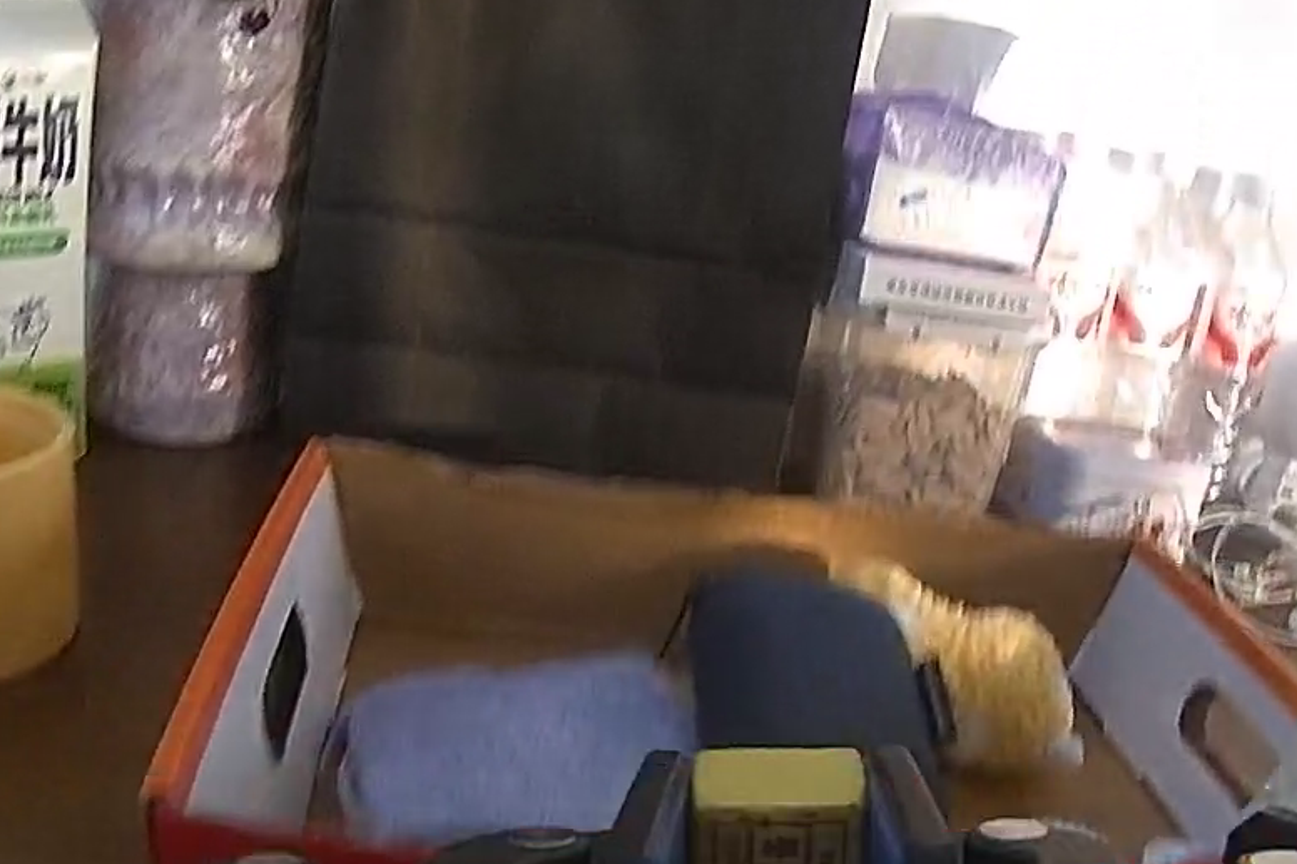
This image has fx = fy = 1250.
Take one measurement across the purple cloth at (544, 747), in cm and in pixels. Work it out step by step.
Real size: about 9.7 cm
Edges: (342, 767), (693, 734)
Size in the image = sqrt((693 - 342)^2 + (767 - 734)^2) = 353 px
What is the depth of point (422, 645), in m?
0.45
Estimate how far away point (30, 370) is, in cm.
50.7
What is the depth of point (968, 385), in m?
0.65
